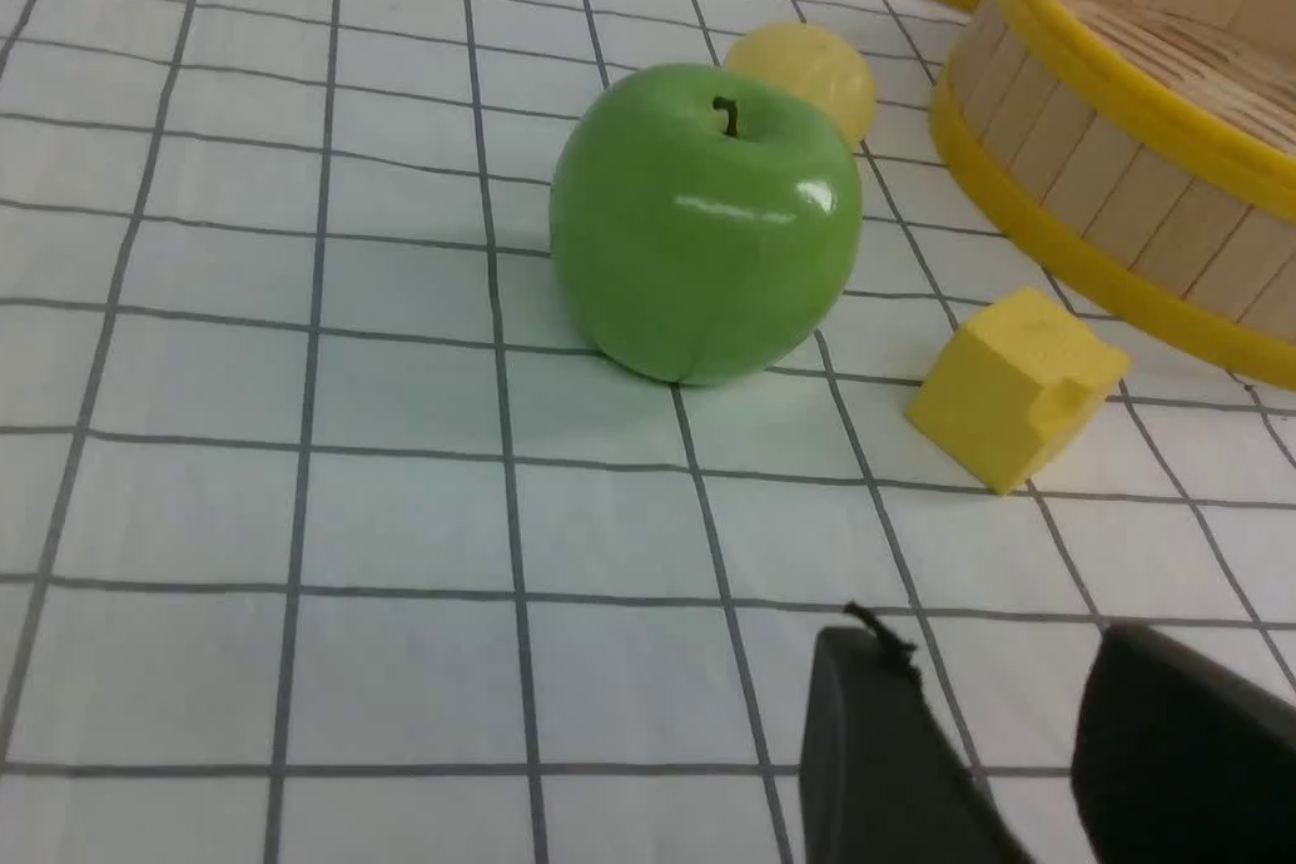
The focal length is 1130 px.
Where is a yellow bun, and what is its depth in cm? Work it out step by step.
Position in the image: (809, 68)
Endpoints: (752, 32), (874, 110)
Size in pixels = √((874 - 752)² + (110 - 32)²) = 145 px
True size ≈ 5.0 cm
Distance from the camera = focal length · true size / size in pixels = 1130 · 5.0 / 145 = 39.0 cm
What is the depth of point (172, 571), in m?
0.235
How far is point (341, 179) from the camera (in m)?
0.338
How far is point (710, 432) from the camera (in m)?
0.297
